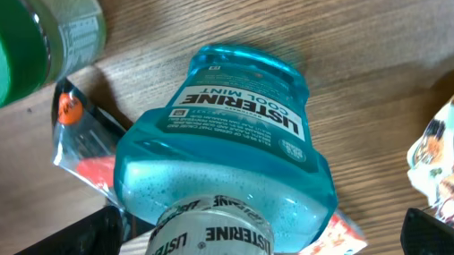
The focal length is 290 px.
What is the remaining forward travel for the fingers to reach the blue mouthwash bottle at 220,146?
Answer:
1.1 cm.
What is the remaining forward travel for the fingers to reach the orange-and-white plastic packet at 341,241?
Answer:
10.5 cm.
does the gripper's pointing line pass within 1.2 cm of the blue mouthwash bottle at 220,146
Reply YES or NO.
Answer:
NO.
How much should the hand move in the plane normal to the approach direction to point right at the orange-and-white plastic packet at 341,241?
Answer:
6.6 cm right, 12.6 cm down.
